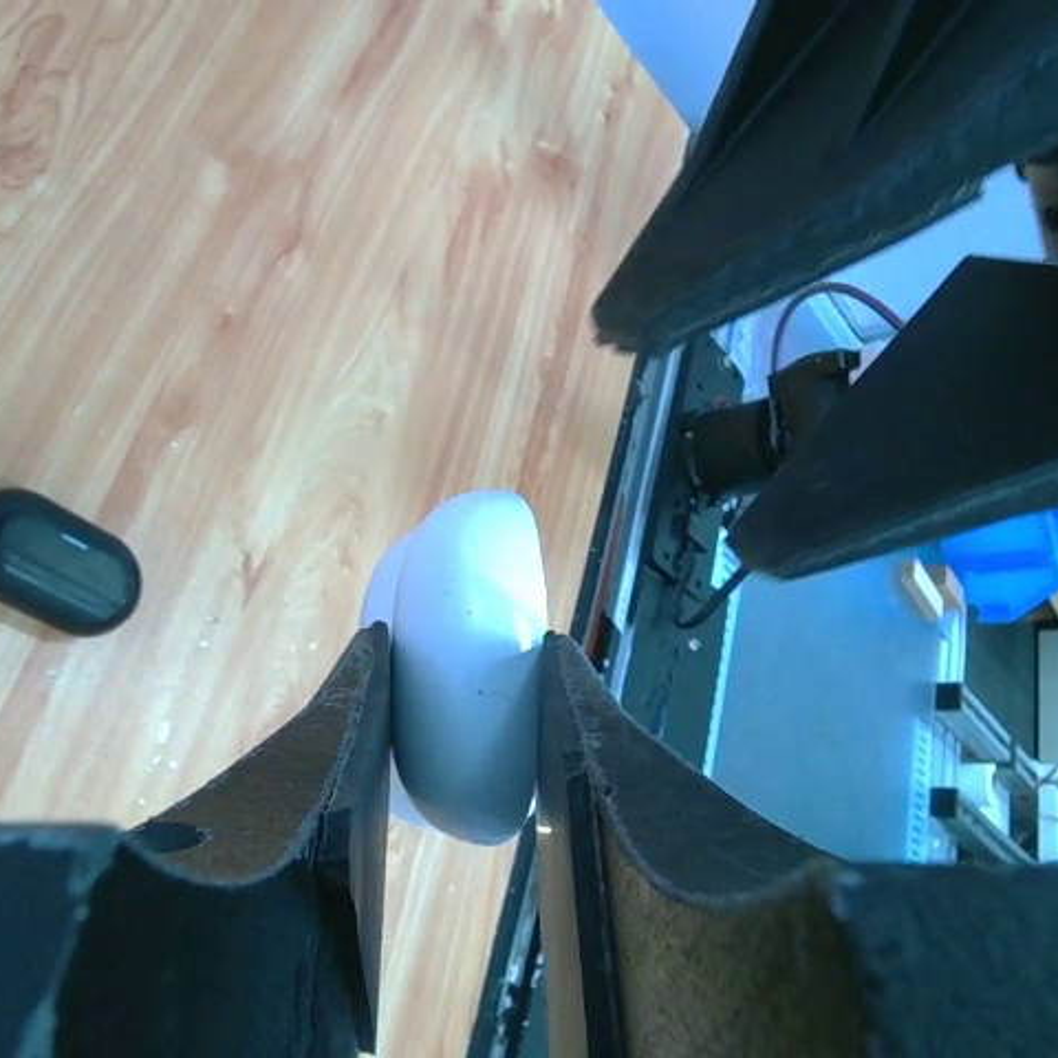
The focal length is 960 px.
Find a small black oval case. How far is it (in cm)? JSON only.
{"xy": [36, 556], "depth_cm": 32.4}
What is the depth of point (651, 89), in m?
0.717
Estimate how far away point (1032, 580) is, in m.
0.957
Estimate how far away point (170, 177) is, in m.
0.408
